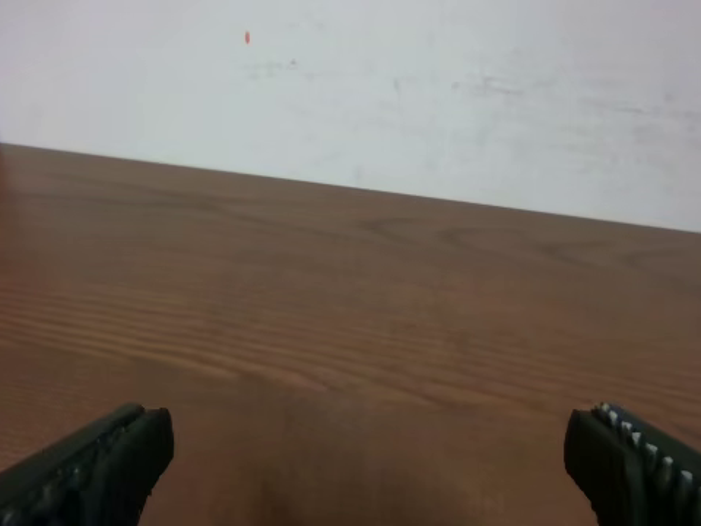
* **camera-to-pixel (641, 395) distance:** 33.8 cm
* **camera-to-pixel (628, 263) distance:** 50.4 cm
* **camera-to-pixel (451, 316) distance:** 40.3 cm
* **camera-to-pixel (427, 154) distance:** 58.7 cm
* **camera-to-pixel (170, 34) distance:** 55.9 cm
